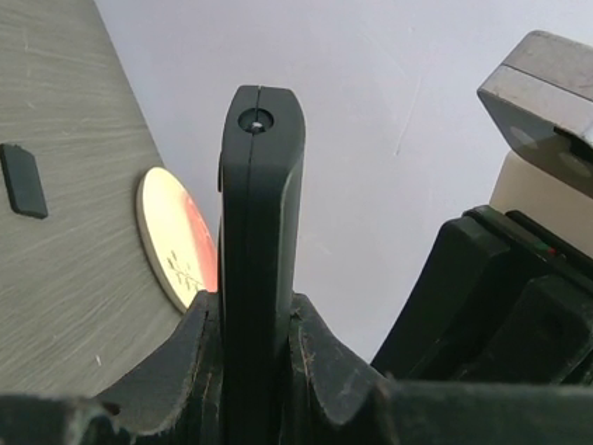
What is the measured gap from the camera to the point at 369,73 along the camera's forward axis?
767 mm

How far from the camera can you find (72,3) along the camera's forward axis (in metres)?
0.659

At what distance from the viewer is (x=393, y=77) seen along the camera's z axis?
76.7cm

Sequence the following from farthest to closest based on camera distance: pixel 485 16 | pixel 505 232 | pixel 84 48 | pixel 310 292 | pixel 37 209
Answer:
pixel 310 292 → pixel 485 16 → pixel 84 48 → pixel 37 209 → pixel 505 232

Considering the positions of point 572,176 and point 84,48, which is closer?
point 572,176

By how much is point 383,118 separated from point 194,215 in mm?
297

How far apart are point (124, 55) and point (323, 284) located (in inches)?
17.28

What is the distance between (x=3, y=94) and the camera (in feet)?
1.447

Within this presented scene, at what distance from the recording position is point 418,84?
2.515 ft

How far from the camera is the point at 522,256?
171mm

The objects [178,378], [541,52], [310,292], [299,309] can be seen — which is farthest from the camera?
[310,292]

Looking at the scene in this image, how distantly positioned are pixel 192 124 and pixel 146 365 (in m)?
0.731

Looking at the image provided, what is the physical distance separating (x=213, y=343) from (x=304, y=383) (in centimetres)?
2.5

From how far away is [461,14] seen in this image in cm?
74.7

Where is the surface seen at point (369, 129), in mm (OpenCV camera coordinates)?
(101, -129, 780)

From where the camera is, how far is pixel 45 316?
1.278 ft

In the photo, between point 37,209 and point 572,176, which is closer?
point 572,176

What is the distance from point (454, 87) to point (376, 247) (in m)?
0.246

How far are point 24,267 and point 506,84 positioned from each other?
0.353 m

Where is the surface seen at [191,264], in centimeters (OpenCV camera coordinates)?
(-13.4, 5.4, 69.5)

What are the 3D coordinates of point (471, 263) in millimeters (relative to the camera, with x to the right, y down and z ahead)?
(54, 13, 173)

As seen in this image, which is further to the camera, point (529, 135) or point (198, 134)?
point (198, 134)

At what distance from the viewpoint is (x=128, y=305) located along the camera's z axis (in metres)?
0.514
